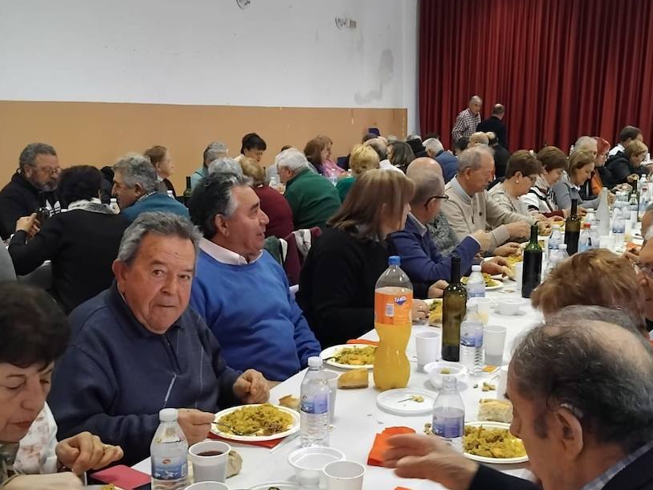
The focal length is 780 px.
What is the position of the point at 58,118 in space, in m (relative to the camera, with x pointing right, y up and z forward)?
(-2.37, 1.11, 6.98)

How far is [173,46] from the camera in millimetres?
8212

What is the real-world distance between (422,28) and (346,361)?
11.4m

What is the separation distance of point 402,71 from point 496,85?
5.21 feet

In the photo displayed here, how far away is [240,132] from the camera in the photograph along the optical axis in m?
9.22

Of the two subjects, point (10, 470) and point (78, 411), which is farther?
point (78, 411)

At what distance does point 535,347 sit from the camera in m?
1.26

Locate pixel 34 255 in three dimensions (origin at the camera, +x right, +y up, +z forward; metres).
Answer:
(-1.46, -0.06, 3.92)

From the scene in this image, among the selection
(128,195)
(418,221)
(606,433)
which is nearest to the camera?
(606,433)

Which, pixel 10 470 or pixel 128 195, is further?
pixel 128 195

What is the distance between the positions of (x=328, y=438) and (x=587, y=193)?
6419mm

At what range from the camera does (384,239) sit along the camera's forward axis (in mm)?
3480

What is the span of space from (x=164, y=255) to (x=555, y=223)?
13.8ft

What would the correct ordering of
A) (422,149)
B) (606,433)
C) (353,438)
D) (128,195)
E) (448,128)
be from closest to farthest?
(606,433) < (353,438) < (128,195) < (422,149) < (448,128)

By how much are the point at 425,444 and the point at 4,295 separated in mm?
936

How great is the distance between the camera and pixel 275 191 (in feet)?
16.9

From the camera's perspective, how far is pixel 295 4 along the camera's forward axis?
10003 mm

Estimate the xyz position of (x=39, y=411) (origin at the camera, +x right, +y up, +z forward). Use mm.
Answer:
(-579, -338, 1575)

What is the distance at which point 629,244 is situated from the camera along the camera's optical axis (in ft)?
15.9

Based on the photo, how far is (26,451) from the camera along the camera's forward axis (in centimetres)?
176

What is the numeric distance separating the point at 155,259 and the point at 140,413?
431 mm

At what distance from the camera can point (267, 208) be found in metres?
5.05
